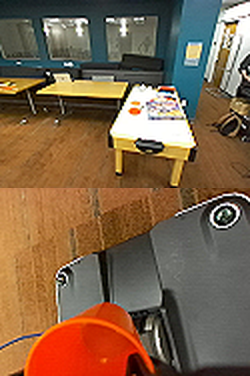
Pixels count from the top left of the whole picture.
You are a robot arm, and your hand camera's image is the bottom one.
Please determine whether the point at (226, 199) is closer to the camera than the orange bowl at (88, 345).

no

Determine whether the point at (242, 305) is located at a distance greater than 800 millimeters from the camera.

no

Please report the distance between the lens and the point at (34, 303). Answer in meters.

1.162

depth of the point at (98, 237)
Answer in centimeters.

92.2

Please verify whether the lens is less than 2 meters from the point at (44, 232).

yes

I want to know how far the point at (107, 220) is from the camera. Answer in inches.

35.4

